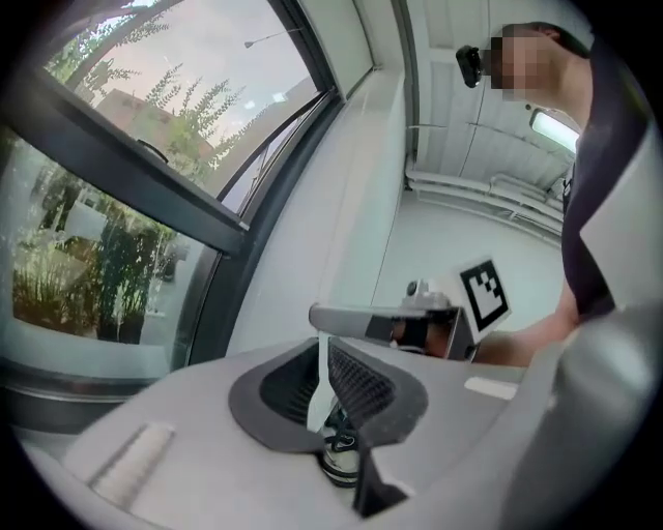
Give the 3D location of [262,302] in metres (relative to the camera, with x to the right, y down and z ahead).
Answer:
(-0.158, 0.101, 0.362)

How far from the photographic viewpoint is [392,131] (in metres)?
0.50

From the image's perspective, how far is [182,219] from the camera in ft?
0.83

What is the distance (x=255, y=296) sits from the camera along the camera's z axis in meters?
0.38

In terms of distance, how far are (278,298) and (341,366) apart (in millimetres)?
287

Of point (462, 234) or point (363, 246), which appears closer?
point (363, 246)

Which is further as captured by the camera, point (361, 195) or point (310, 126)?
point (310, 126)

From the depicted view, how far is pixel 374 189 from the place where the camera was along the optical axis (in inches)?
16.36

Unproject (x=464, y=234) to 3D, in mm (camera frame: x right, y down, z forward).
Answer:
(1694, -339, 1548)

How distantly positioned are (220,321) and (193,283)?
21.6 centimetres

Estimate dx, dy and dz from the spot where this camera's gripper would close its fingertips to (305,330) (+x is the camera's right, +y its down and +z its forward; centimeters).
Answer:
(-5.2, 8.7, 19.2)

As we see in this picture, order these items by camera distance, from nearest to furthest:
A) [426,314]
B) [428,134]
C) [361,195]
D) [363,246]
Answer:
[426,314], [361,195], [363,246], [428,134]

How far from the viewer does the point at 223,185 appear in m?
0.46

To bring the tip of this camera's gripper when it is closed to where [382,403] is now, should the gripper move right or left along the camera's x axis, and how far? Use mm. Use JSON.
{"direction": "right", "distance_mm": 19}

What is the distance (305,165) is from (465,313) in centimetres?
54.0

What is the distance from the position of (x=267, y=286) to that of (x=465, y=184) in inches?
81.20

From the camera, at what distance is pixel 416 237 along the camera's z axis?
5.767 ft

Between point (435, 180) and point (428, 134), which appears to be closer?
point (428, 134)

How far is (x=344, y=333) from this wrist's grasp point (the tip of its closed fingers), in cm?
1.8

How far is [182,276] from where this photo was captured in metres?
0.47

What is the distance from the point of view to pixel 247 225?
1.265ft

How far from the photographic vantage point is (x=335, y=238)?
0.34 m

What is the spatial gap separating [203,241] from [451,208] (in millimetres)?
2450

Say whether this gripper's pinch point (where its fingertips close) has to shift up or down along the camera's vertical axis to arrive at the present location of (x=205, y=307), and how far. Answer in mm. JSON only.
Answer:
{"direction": "down", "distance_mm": 83}

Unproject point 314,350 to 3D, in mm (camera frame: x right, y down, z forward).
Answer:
(-8, 60, 97)

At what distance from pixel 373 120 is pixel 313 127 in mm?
219

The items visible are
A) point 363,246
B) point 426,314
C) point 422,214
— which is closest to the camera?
point 426,314
